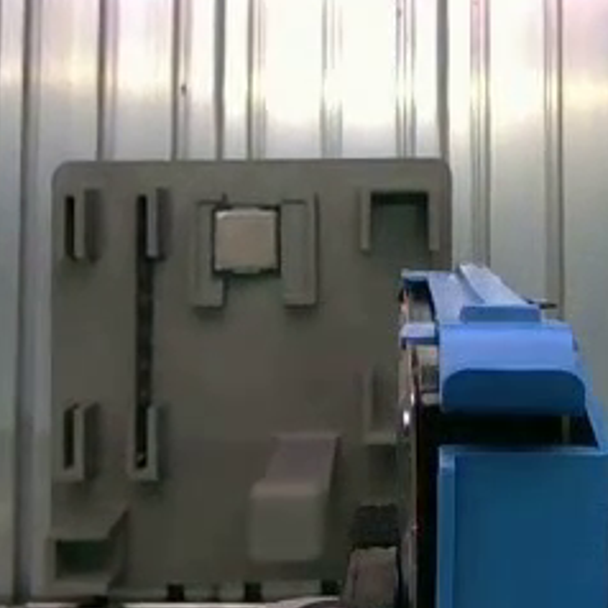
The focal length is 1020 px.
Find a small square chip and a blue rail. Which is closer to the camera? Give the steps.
Small square chip: pixel (256, 246), depth ≈ 52.1 cm
Blue rail: pixel (512, 519), depth ≈ 11.2 cm
Compare the depths: 11.2 < 52.1
Answer: blue rail
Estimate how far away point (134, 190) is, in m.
0.526
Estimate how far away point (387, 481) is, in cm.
52.2
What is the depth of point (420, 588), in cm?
11.5
